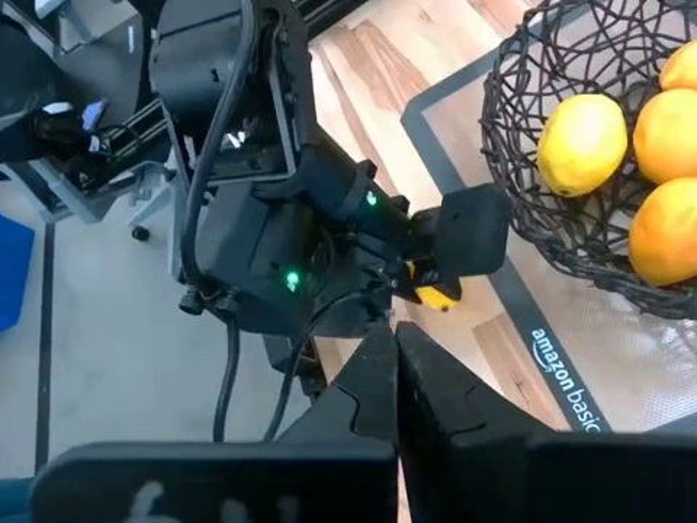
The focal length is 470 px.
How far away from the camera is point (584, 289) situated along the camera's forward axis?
0.385m

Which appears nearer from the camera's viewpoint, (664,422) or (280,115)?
(280,115)

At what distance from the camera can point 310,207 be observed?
0.294m

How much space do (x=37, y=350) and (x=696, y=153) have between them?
2.349 m

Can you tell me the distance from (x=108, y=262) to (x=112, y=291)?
0.165 metres

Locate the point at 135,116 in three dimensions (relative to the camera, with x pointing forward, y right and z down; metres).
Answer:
(0.857, -0.390, -0.265)

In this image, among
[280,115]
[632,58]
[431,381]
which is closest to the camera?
[431,381]

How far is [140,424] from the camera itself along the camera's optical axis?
1.594m

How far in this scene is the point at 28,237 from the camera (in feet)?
7.707

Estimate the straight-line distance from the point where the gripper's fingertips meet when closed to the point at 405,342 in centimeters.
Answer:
1.4

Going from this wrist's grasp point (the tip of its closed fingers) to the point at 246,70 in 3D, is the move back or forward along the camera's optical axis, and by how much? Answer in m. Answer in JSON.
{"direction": "forward", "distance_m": 0.109}

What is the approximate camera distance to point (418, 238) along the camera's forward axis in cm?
33.5

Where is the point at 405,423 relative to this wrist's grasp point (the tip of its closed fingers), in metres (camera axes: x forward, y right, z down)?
(-0.023, 0.002, 0.010)

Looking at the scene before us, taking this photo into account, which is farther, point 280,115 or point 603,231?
point 603,231

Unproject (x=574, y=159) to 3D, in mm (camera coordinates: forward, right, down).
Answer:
(361, 172, -78)

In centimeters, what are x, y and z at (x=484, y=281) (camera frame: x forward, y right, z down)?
(42.4, 12.1, 1.8)

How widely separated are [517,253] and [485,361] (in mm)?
100

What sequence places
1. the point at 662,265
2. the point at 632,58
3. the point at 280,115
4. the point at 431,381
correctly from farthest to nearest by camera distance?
the point at 632,58
the point at 662,265
the point at 280,115
the point at 431,381

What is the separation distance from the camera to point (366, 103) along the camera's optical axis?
0.578 meters

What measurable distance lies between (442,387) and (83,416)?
2.010 meters

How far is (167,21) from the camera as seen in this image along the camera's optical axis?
0.248 meters

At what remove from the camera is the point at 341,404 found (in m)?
0.067

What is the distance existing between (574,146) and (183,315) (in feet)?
5.215

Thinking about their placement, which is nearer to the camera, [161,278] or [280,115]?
[280,115]

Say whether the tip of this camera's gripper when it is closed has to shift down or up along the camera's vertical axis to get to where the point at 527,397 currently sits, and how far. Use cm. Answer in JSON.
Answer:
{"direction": "down", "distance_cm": 8.8}

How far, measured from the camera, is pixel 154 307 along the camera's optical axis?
1.803m
